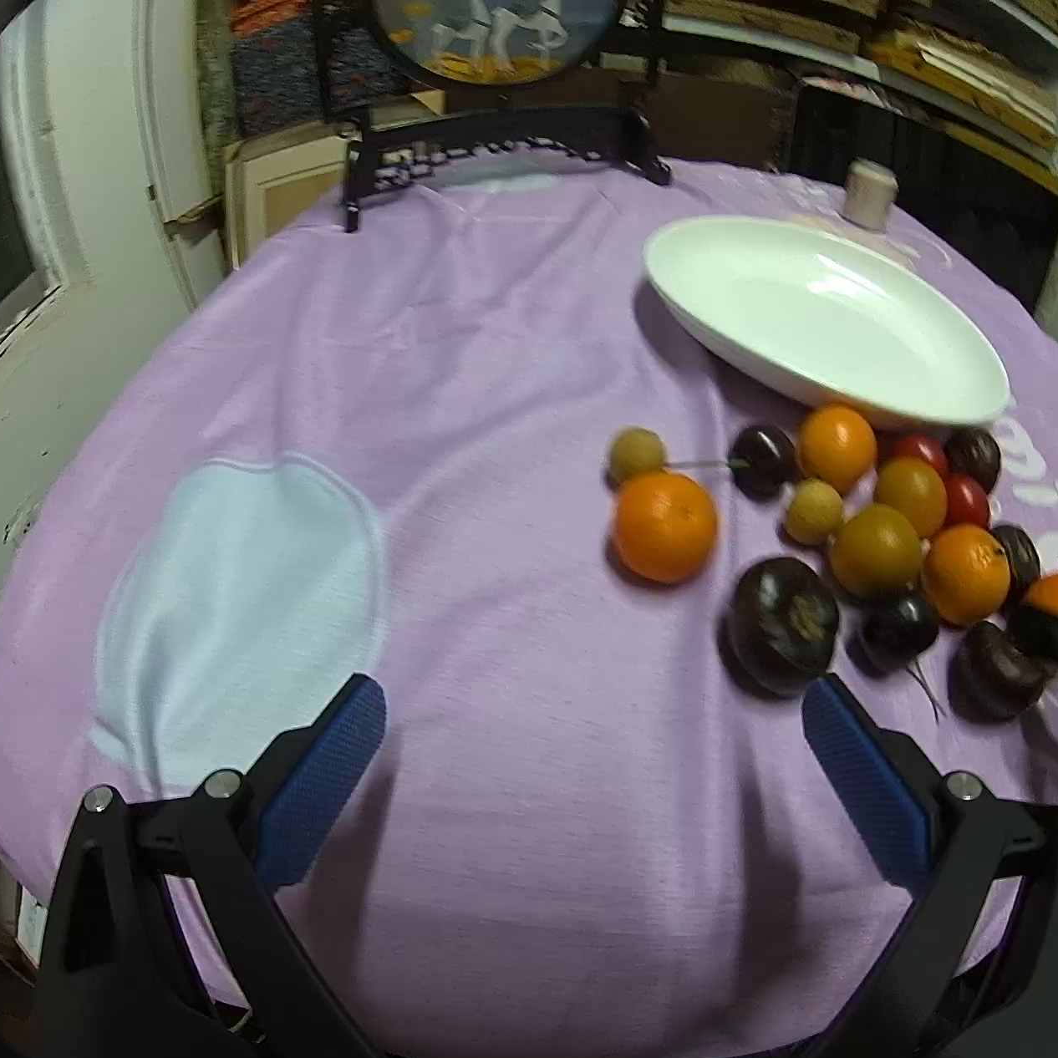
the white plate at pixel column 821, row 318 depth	31cm
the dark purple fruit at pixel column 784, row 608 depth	15cm
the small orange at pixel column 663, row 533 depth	17cm
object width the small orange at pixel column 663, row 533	3cm
